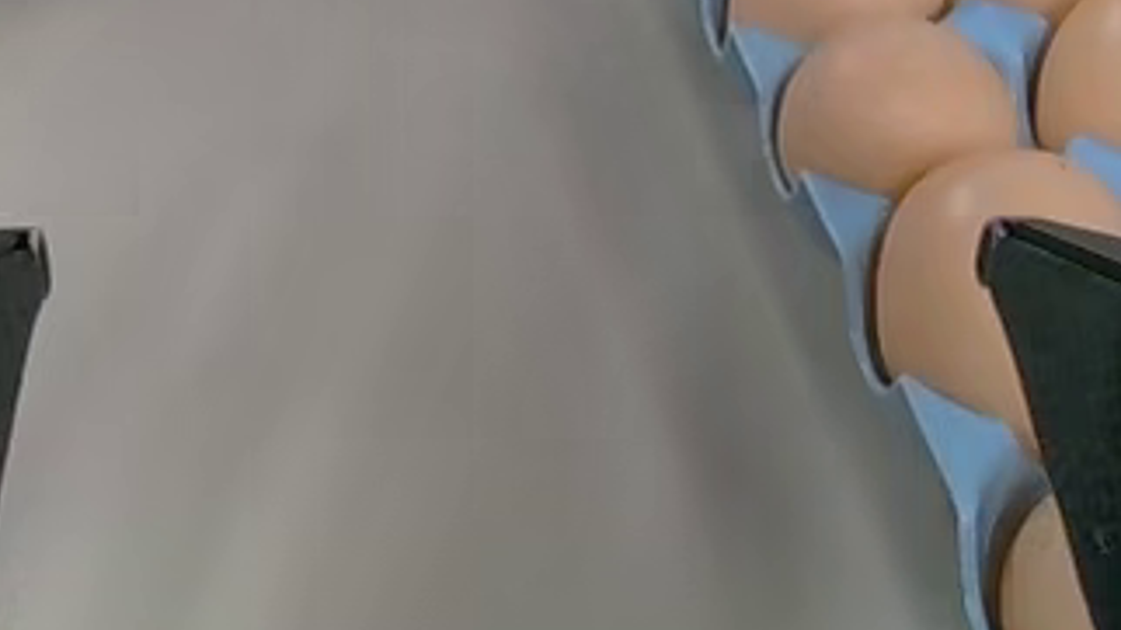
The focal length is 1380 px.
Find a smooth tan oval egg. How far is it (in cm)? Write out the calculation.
Location: (896, 99)
Opposite edges: (782, 151), (986, 62)
Size in pixels = √((986 − 782)² + (151 − 62)²) = 223 px
True size ≈ 3.8 cm
Distance = focal length × true size / size in pixels = 1380 × 3.8 / 223 = 23.5 cm
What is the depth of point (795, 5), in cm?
27.0
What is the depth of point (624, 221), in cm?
27.3
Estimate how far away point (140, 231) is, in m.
0.27
